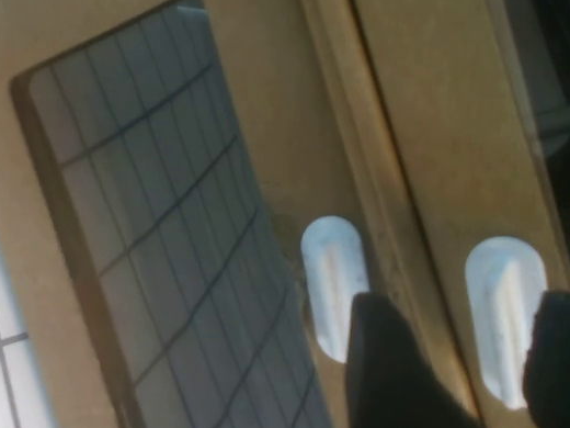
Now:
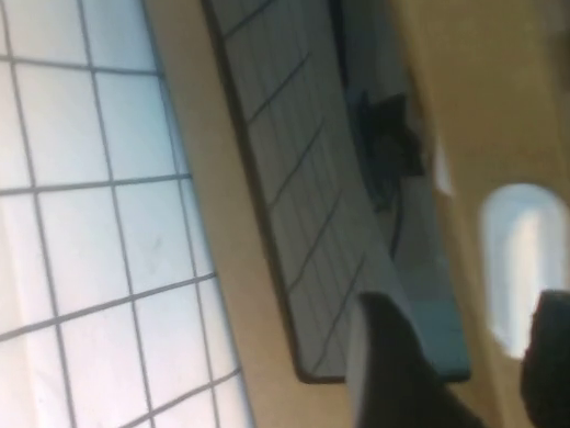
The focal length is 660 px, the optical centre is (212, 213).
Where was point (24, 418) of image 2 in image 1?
out of view
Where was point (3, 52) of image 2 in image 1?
out of view
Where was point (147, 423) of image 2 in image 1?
out of view
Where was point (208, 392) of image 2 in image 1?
out of view
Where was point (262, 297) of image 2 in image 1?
out of view
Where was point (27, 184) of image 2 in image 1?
out of view
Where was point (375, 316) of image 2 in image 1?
on the gripper
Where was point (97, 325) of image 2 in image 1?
out of view
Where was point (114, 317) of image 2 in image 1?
out of view
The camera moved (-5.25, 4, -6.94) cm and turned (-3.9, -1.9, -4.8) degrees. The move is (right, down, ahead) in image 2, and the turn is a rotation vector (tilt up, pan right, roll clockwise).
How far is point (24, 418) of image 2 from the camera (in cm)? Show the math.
Match in image 1: out of view, so can't triangulate
Depth by eye ≈ 22.6 cm
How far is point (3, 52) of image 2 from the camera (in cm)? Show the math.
Match in image 1: out of view, so can't triangulate
Depth by eye ≈ 24.2 cm
